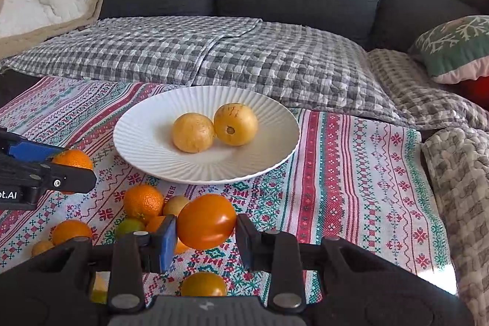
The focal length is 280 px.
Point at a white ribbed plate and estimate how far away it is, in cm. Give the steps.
Pixel: (143, 142)
Opposite edges: (113, 135), (299, 135)
Span in pixels = 299 - 113 = 186 px
True span ≈ 20.3 cm
Depth = focal length × true span / span in pixels = 280 × 20.3 / 186 = 30.6 cm
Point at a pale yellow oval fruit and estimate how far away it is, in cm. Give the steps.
Pixel: (235, 120)
Opposite edges: (214, 124), (257, 124)
Span in pixels = 257 - 214 = 43 px
True span ≈ 4.9 cm
Depth = focal length × true span / span in pixels = 280 × 4.9 / 43 = 31.9 cm
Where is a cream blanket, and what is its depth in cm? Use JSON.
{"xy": [16, 9], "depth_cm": 89.4}
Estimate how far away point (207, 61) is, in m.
0.478
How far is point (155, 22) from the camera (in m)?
0.819
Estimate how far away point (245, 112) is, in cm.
29.5
